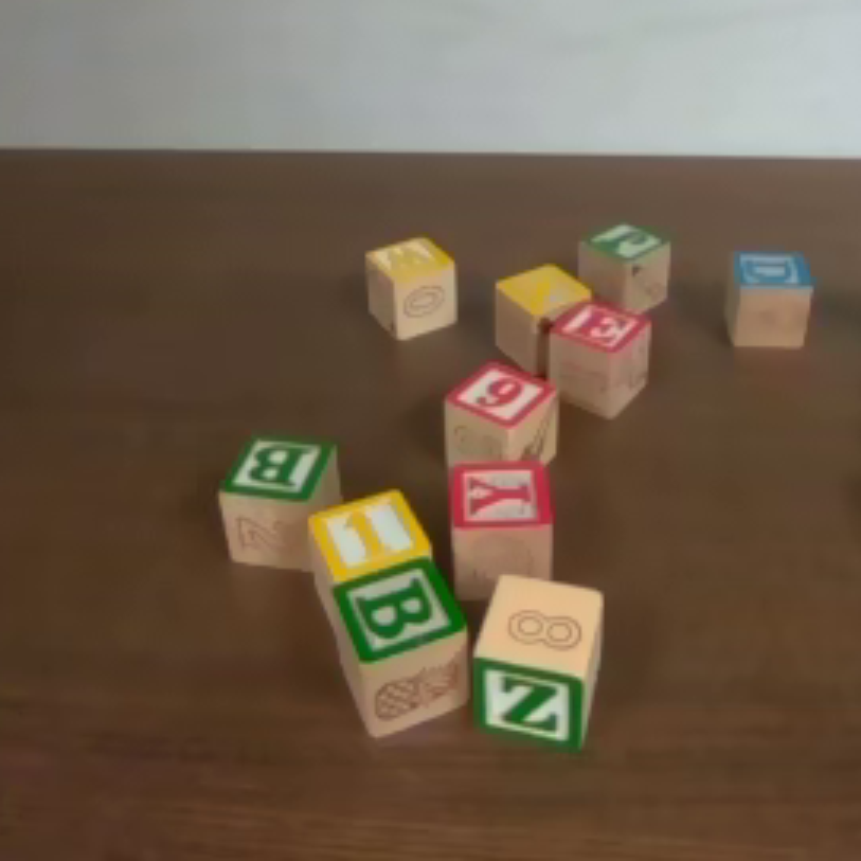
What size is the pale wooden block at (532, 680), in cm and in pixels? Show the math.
Real size ≈ 4.0 cm
Edges: (523, 735), (550, 582)
Size in the image = √((550 - 523)² + (735 - 582)²) = 155 px
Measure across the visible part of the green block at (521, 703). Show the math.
Real size ≈ 3.0 cm
Edges: (474, 694), (586, 716)
Size in the image = √((586 - 474)² + (716 - 694)²) = 114 px
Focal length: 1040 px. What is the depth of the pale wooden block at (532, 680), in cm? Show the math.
Distance from the camera = focal length · real size / size in the image = 1040 · 4.0 / 155 = 26.8 cm
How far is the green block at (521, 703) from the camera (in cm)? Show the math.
Distance from the camera = focal length · real size / size in the image = 1040 · 3.0 / 114 = 27.4 cm
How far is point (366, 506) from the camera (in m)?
0.315
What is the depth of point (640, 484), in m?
0.367
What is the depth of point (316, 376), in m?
0.430
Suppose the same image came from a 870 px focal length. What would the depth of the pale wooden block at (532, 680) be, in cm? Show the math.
Distance from the camera = focal length · real size / size in the image = 870 · 4.0 / 155 = 22.5 cm
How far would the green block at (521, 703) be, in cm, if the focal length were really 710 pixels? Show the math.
Distance from the camera = focal length · real size / size in the image = 710 · 3.0 / 114 = 18.7 cm
